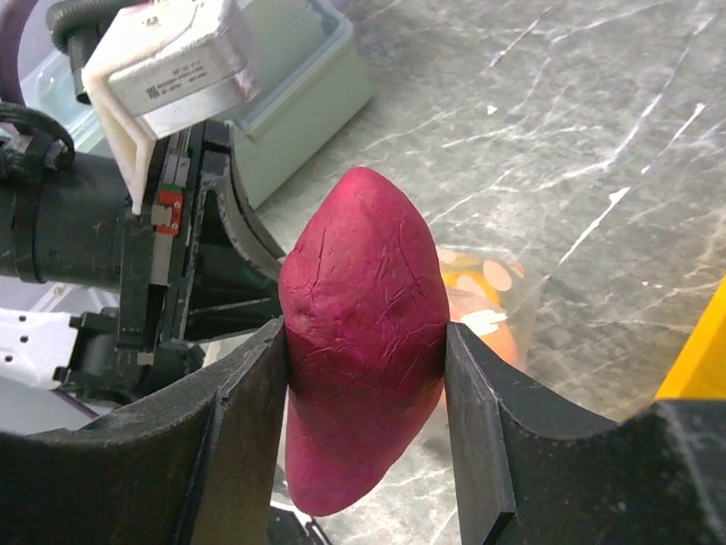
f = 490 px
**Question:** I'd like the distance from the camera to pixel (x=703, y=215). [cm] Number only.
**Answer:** 42

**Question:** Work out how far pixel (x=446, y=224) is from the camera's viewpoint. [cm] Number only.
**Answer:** 52

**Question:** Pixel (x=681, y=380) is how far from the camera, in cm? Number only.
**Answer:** 33

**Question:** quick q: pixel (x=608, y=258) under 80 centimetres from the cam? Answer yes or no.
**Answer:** yes

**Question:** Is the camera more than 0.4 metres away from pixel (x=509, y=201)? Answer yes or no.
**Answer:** yes

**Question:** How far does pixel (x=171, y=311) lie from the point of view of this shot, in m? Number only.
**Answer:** 0.23

